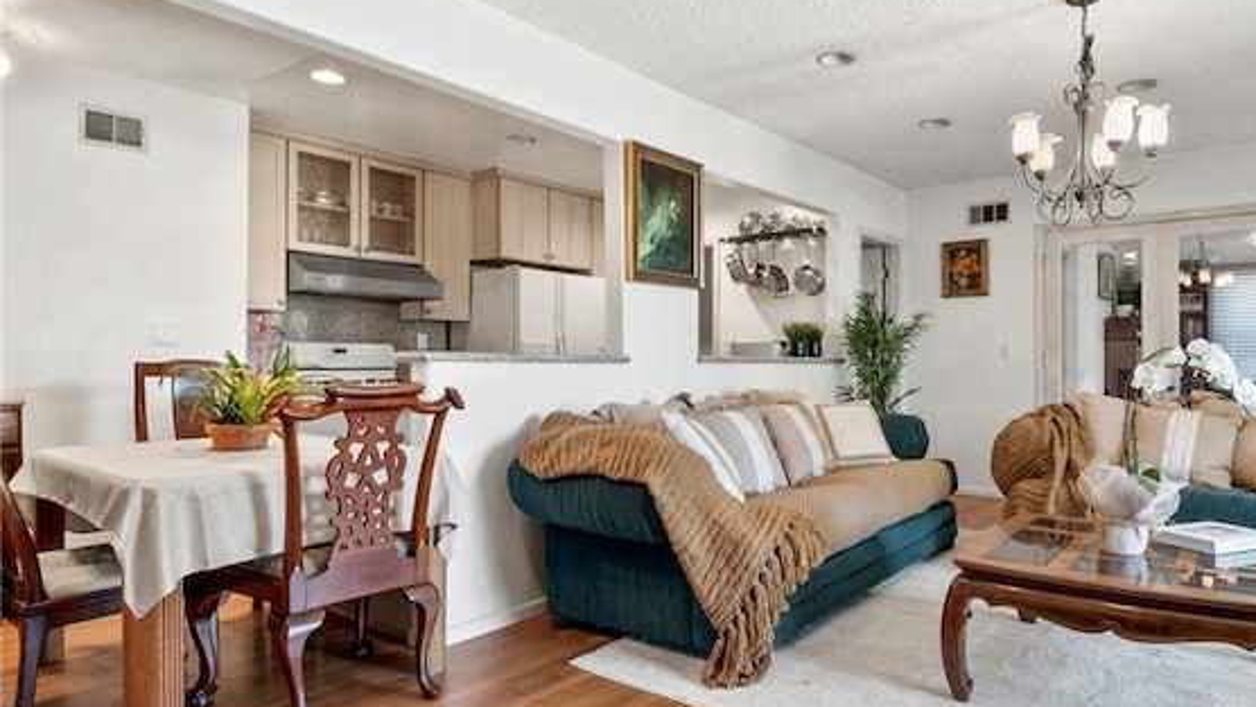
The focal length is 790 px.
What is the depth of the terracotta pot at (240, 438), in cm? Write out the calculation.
Edges: (206, 433), (275, 431)
Actual size ≈ 22.2 cm
Apparent size = √((275 - 206)² + (433 - 431)²) = 69 px
Depth = focal length × actual size / apparent size = 790 × 22.2 / 69 = 254.2 cm
